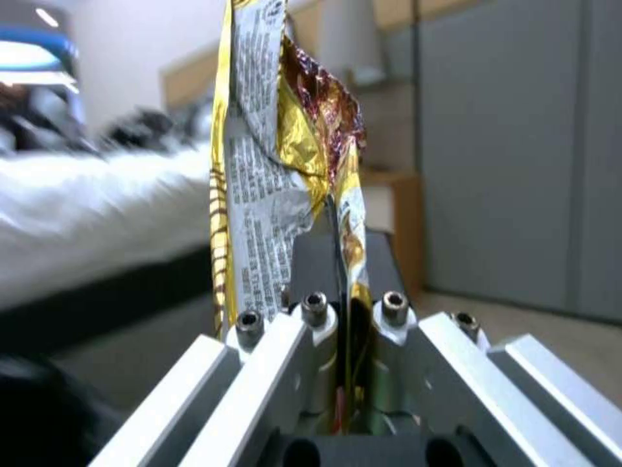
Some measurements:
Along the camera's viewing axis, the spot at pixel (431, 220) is 56.0 in out.
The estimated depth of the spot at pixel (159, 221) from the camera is 34.2 in.
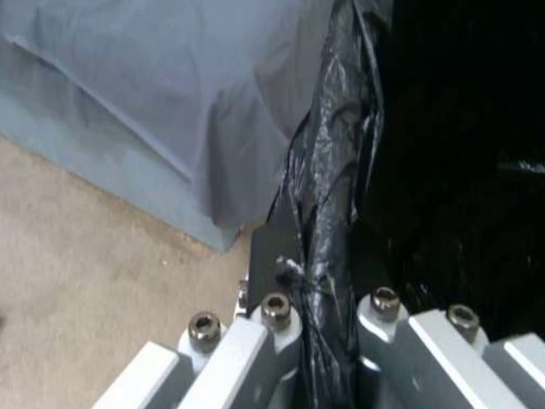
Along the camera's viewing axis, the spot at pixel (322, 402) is 3.6 in out.
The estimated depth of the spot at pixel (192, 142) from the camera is 17.4 in.
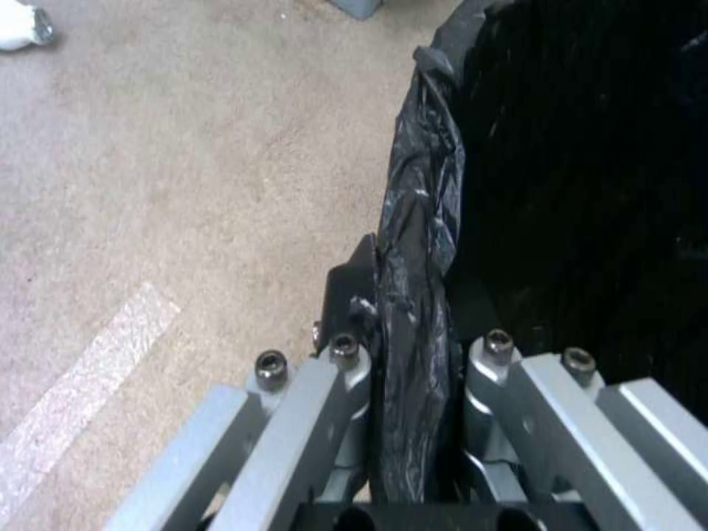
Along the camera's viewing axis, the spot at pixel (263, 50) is 18.2 in out.
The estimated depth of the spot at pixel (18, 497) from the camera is 10.8 in.
